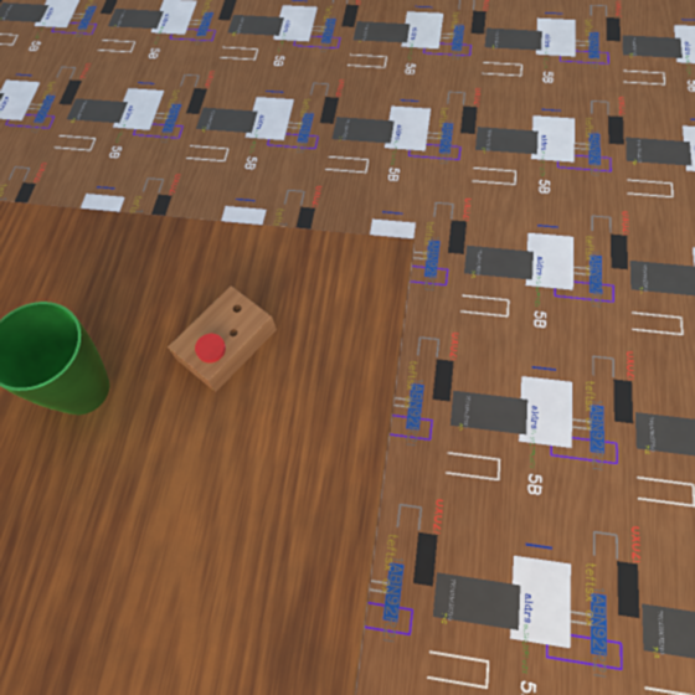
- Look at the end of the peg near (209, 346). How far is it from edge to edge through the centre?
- ~3 centimetres
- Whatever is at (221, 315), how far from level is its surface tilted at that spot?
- ~0 deg
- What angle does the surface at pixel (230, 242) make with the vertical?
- ~90 deg
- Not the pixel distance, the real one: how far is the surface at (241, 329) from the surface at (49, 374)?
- ~19 centimetres
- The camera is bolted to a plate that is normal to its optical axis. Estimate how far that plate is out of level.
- ~26 deg
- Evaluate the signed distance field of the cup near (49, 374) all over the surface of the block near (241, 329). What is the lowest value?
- ~6 centimetres
